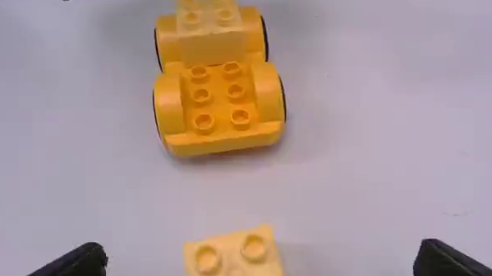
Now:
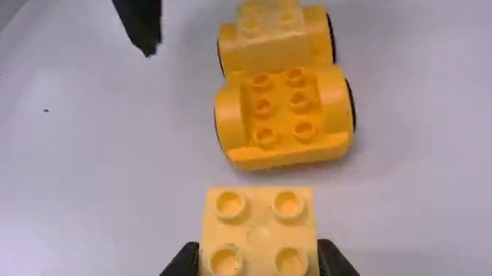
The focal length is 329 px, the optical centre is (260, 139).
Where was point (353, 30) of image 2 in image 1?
[279, 32]
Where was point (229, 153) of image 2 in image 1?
[167, 137]
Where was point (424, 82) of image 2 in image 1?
[341, 79]
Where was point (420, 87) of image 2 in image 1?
[338, 84]
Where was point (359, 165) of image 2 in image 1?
[289, 149]
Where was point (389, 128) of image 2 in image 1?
[314, 118]
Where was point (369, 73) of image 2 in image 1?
[294, 70]
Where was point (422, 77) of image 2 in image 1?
[339, 75]
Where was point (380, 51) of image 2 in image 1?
[304, 51]
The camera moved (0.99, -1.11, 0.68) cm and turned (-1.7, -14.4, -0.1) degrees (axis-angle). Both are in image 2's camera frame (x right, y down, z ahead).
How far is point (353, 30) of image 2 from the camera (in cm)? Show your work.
Same point in image 1: (279, 32)
Lens distortion: small
Without the rotation = (279, 32) rotated by (1.7, 14.4, 0.1) degrees = (366, 16)
Parallax in y = 16 - 30 = -14 px
Pixels from centre = 16 - 139 = -123 px
Depth = (focal length × move down - pixels from centre × move ahead) / parallax = (329 × (-1.11) - (-123) × 0.68) / (-14) = (-365.19 - (-83.64)) / (-14) = -281.55 / (-14) = 20.1 cm
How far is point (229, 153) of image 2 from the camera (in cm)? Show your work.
Same point in image 1: (167, 137)
Lens distortion: small
Without the rotation = (167, 137) rotated by (1.7, 14.4, 0.1) degrees = (252, 127)
Parallax in y = 127 - 153 = -26 px
Pixels from centre = 127 - 139 = -12 px
Depth = (focal length × move down - pixels from centre × move ahead) / parallax = (329 × (-1.11) - (-12) × 0.68) / (-26) = (-365.19 - (-8.16)) / (-26) = -357.03 / (-26) = 13.7 cm
